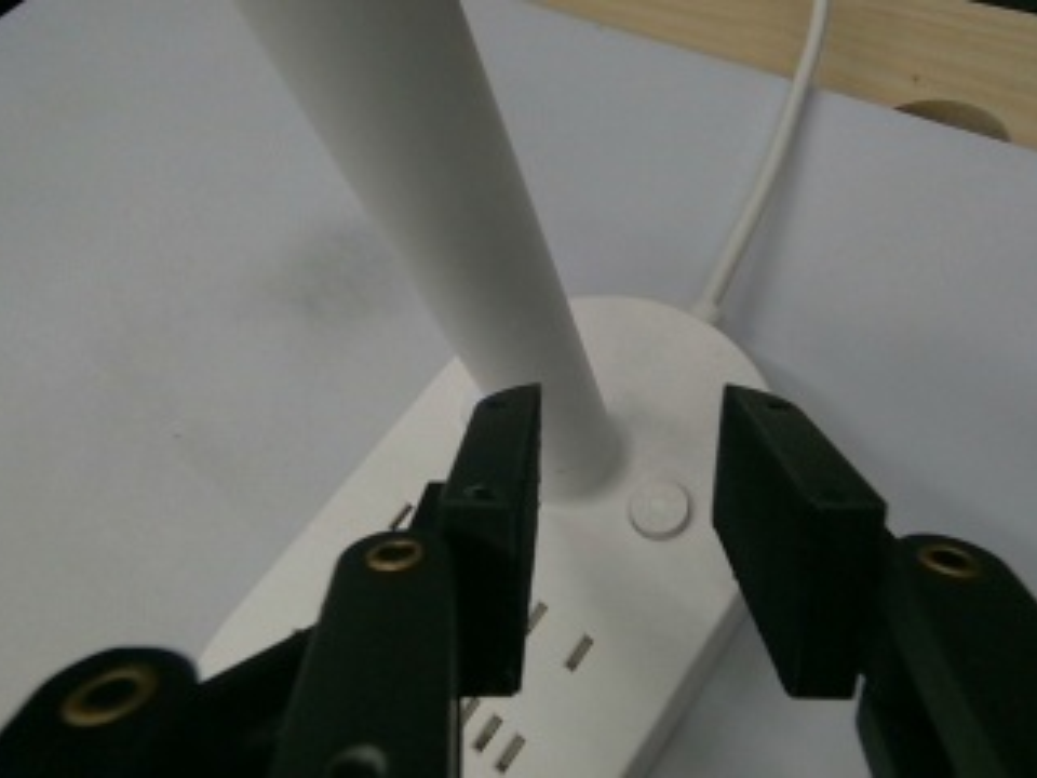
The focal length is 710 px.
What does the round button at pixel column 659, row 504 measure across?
1.3 centimetres

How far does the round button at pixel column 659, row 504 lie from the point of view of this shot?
15.7 centimetres

